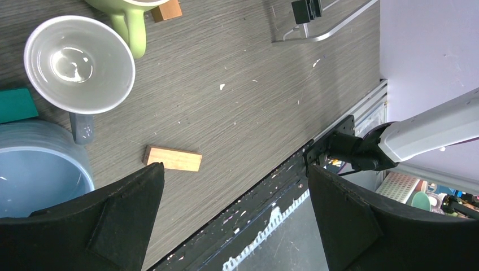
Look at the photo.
Q: Is the teal block at column 17, row 105 within a radius of 44 cm around the gripper fingertips? Answer yes or no.
A: Yes
Q: How far apart are the jaw tips and the wooden block at column 180, row 160? Roughly is fine.
A: Approximately 19 cm
Q: How much approach distance remains between the fingertips and the light blue cup? Roughly is fine.
A: Approximately 5 cm
Q: To get my fingers lined up with the light blue cup, which way and how far do I move sideways? Roughly is fine.
A: Left 19 cm
